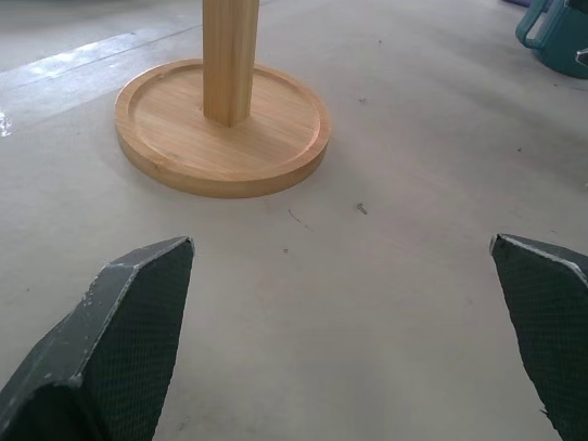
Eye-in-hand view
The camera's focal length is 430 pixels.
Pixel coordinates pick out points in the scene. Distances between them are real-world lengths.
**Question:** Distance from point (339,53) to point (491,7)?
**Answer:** 25.7 cm

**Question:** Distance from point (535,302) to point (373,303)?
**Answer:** 9.6 cm

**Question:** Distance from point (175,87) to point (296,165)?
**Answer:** 9.8 cm

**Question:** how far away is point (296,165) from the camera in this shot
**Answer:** 22.1 cm

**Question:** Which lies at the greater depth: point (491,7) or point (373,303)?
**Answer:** point (491,7)

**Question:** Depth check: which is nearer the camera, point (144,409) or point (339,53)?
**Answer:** point (144,409)

